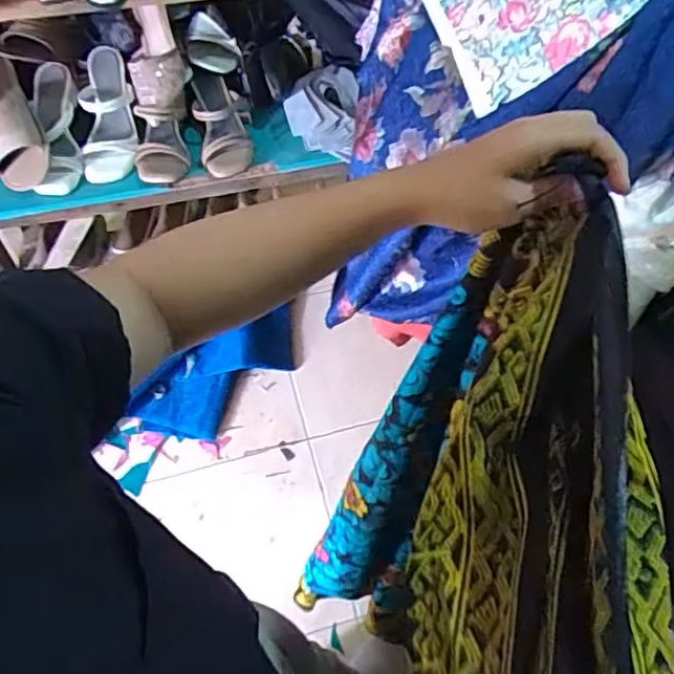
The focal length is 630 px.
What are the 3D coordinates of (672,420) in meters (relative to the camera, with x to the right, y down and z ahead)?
(0.396, 0.099, 0.727)

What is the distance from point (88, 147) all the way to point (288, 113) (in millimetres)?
342

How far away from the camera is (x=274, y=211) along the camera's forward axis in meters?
0.413

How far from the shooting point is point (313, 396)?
154.7 cm

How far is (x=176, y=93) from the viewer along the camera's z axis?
1042mm

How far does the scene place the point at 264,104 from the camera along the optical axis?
1.132 m

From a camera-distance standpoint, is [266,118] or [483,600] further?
[266,118]

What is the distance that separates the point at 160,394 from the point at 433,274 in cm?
88.2

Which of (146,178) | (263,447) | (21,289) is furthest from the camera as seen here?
(263,447)

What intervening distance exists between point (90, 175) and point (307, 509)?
81.2cm

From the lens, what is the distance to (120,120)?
108.3 centimetres

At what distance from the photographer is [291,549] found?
136.5cm

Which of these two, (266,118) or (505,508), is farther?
(266,118)

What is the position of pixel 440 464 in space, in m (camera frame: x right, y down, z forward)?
(0.066, 0.082, 0.397)

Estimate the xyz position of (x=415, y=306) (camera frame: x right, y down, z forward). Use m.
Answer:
(0.112, -0.043, 0.893)

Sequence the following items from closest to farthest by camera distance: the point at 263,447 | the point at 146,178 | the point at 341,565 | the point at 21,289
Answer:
the point at 21,289
the point at 341,565
the point at 146,178
the point at 263,447

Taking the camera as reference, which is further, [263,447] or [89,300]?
[263,447]

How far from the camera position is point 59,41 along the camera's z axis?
3.800ft

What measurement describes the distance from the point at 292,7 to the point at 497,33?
0.502 metres

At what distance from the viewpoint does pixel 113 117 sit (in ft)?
3.542

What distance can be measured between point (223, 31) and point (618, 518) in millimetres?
1104

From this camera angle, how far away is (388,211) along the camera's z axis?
39.1 centimetres

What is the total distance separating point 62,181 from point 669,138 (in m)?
0.921
